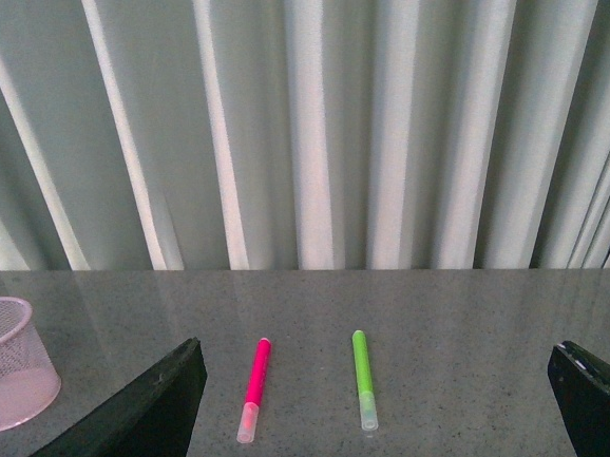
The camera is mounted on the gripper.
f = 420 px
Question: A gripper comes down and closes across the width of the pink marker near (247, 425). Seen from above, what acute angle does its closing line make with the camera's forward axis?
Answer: 87 degrees.

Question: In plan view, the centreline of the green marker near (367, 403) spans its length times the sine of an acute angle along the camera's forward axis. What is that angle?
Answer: 89 degrees.

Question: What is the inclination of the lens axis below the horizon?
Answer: 24 degrees.

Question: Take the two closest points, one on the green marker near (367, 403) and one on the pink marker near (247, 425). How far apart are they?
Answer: 0.097 meters.

